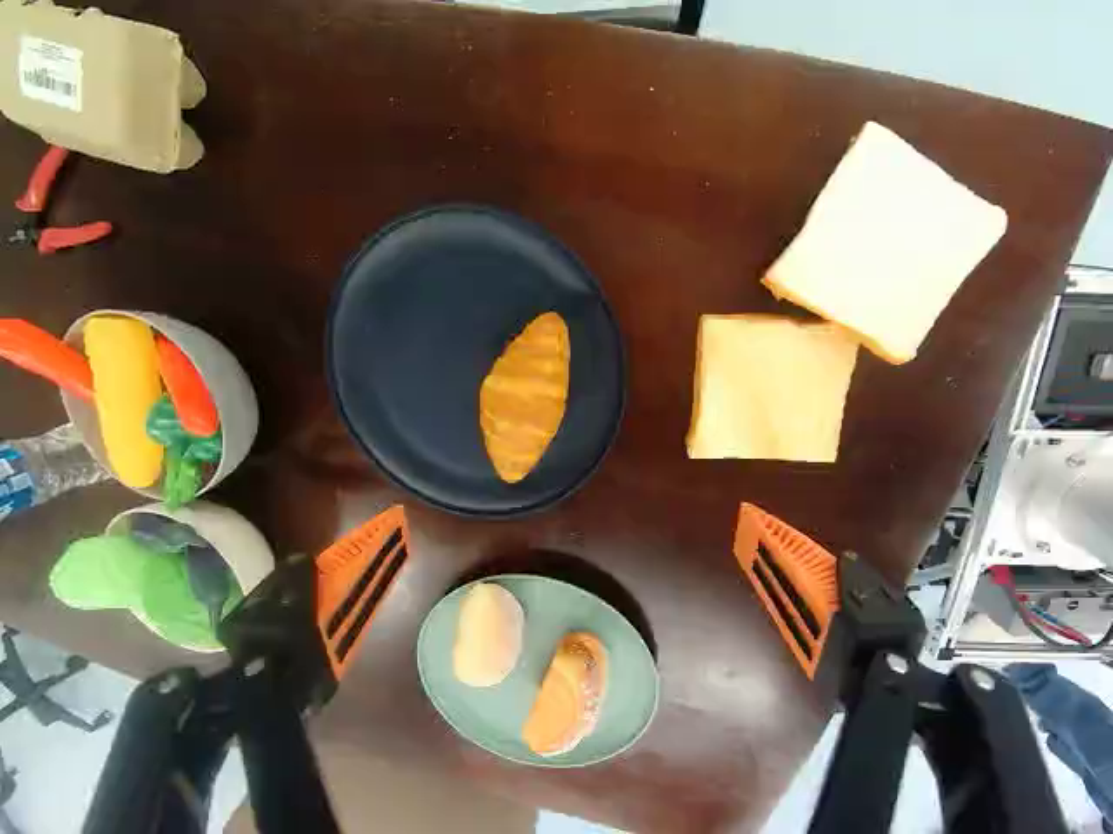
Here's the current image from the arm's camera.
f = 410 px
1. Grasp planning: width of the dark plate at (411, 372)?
~25.3 centimetres
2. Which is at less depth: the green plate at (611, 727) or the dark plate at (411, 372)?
The dark plate
